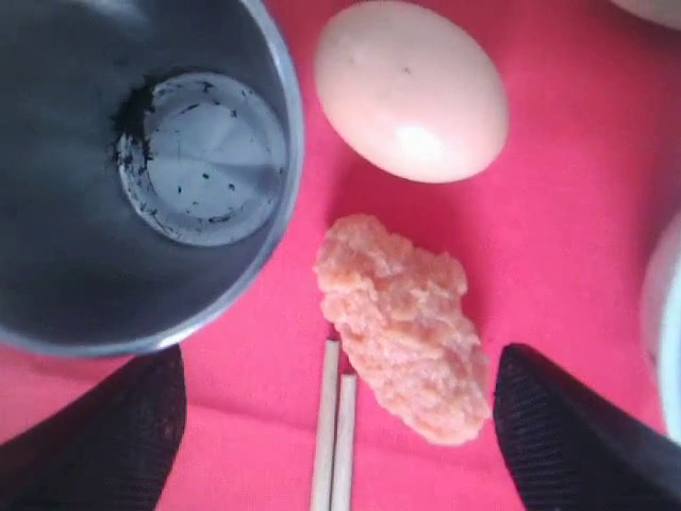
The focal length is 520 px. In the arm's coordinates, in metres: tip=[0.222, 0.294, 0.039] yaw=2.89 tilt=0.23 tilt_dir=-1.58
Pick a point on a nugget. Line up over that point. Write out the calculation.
Nugget: pixel (402, 325)
Where the gripper would land: (348, 335)
Offset right in the image ≈ 0.014 m
Offset up in the image ≈ 0.005 m
Image right, in the arm's axes = (cos(yaw), sin(yaw)) = (cos(2.89), sin(2.89)) = (-0.969, 0.249)
Image up, in the arm's axes = (-sin(yaw), cos(yaw)) = (-0.249, -0.969)
Move = offset right · image right + offset up · image up = 0.014 · (-0.969, 0.249) + 0.005 · (-0.249, -0.969) = (-0.015, -0.001) m
Target = tip + move = (0.222, 0.294) + (-0.015, -0.001) = (0.207, 0.293) m
Length of the move = √((-0.015)² + (-0.001)²) = 0.015 m
Lined up before moving (within 0.02 m)? 0.015 < 0.02, so yes
